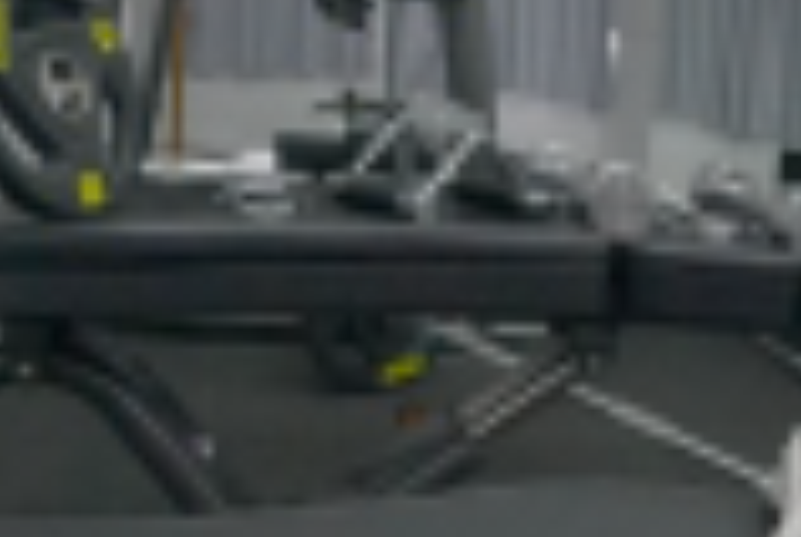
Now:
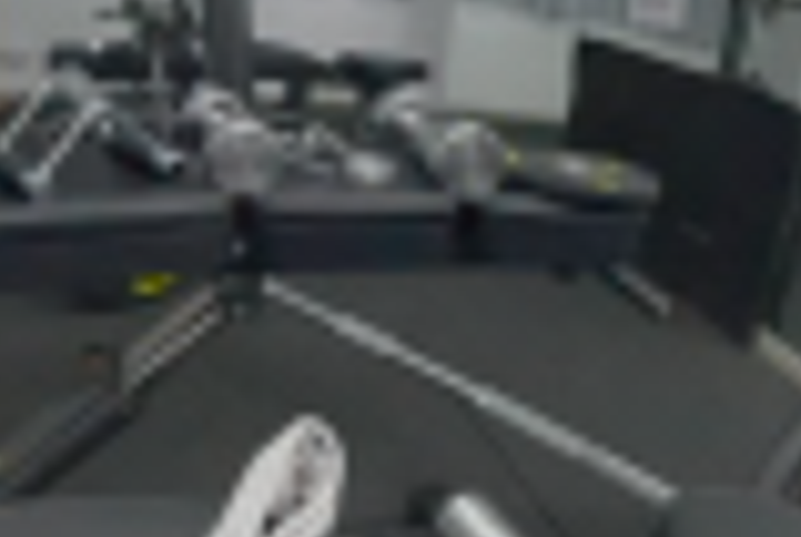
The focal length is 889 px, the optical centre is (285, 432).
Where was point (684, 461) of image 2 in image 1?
out of view
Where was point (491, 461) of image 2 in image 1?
out of view
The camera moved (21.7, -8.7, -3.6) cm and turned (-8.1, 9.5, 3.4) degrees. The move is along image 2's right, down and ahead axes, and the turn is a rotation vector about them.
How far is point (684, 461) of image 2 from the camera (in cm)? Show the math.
In image 1: out of view, so can't triangulate
Depth by eye ≈ 166.5 cm
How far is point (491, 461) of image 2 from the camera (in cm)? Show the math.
In image 1: out of view, so can't triangulate
Depth by eye ≈ 164.7 cm
